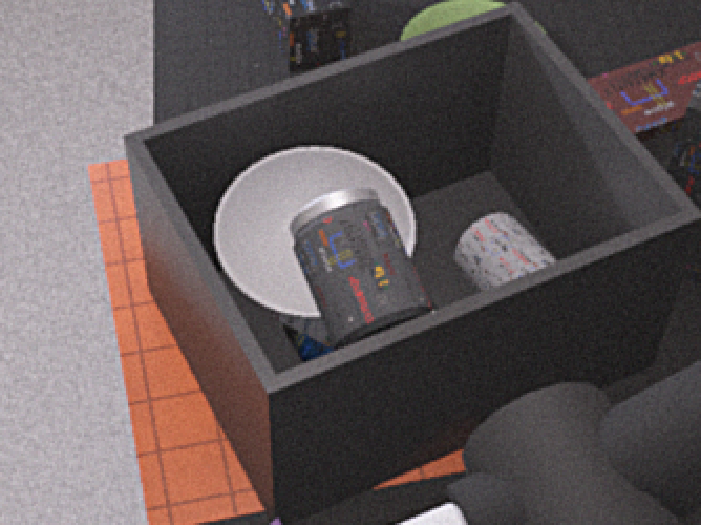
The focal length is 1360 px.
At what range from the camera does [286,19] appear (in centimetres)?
151.1

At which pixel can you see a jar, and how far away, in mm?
(355, 265), 1075 mm

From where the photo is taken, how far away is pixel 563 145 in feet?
4.251

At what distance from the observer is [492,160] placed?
1.451 meters

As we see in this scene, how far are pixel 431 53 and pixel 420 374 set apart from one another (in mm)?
335

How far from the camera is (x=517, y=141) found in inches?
54.38

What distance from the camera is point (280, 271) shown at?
1222 millimetres

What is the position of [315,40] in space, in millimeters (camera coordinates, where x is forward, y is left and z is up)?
(1535, 39, 248)

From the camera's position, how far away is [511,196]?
1.439 m

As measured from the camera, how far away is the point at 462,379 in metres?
1.151

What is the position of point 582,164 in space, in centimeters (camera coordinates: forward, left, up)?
(127.5, -21.5, 9.0)

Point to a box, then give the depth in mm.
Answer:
[303,3], 1514 mm

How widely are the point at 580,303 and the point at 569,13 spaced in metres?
0.586

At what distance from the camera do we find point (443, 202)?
1436mm

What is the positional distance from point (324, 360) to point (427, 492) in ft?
0.787
